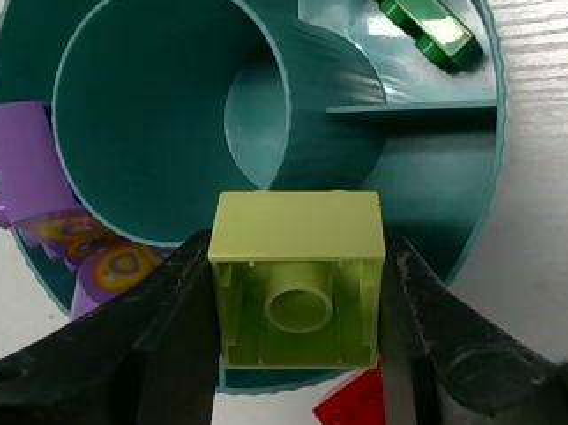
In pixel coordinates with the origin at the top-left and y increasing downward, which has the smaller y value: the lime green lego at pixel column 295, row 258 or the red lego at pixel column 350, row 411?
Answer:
the lime green lego
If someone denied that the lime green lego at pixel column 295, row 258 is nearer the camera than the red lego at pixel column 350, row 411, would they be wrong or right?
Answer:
wrong
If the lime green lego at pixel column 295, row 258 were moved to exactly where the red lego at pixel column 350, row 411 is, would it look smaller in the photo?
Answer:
yes
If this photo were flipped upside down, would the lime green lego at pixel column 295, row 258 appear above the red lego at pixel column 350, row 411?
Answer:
no
